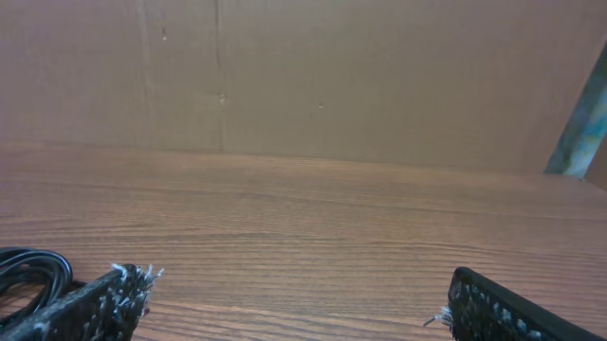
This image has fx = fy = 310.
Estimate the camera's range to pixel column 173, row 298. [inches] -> It's about 12.0 inches away.
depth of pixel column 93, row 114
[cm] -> That's 61.9 centimeters.
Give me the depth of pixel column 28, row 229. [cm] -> Roughly 39.1 centimeters from the viewpoint.
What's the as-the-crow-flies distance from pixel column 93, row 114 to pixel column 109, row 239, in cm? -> 36.0 centimeters
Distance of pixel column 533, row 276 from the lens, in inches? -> Pixel column 533, row 276 sits about 14.0 inches away.
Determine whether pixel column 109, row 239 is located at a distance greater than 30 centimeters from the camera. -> Yes.
